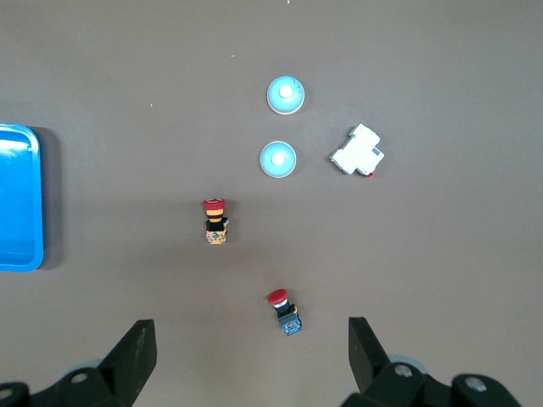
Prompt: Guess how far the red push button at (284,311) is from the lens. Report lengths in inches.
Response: approx. 23.5 inches

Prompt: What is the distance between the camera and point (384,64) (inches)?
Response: approx. 21.8 inches

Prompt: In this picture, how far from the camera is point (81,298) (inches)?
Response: approx. 24.7 inches

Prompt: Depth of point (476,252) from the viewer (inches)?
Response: approx. 23.4 inches

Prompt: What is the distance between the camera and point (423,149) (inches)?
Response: approx. 22.5 inches

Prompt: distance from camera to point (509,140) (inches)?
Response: approx. 22.2 inches

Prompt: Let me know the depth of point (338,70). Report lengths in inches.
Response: approx. 22.0 inches

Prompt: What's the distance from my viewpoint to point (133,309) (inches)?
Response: approx. 24.7 inches

